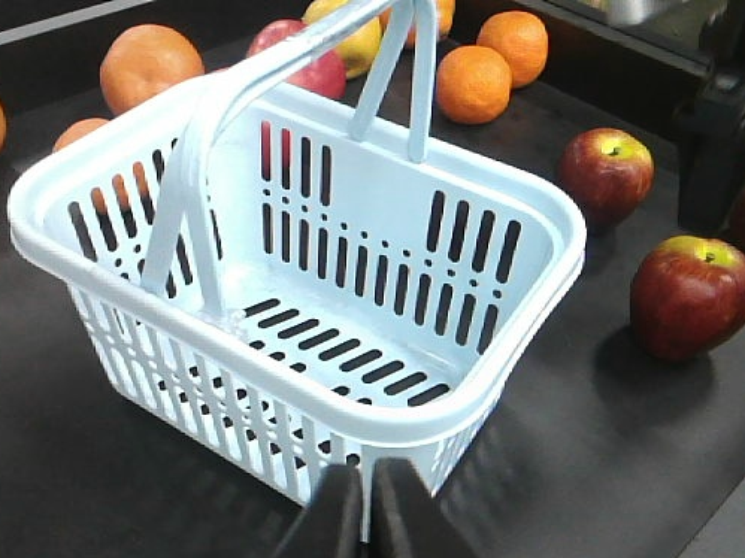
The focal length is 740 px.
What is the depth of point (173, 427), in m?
0.450
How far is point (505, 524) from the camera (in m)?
0.426
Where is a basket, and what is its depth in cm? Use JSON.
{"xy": [318, 287], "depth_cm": 54.3}
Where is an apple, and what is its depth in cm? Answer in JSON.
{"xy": [693, 291], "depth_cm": 47.1}
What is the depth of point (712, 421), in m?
0.484
